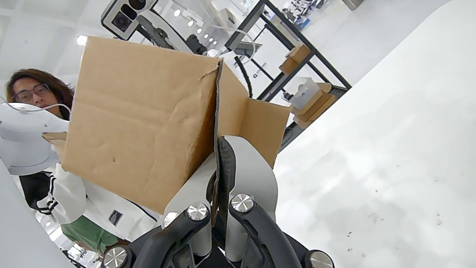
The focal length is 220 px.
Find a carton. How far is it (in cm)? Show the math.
Position in the image: (148, 110)
Endpoints: (154, 210), (193, 54)
Apparent size = √((193 - 154)² + (210 - 54)²) = 161 px
Actual size ≈ 9.5 cm
Depth = focal length · actual size / apparent size = 220 · 9.5 / 161 = 13.0 cm
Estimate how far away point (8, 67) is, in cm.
340.5
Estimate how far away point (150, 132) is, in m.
0.137
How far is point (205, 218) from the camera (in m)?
0.085
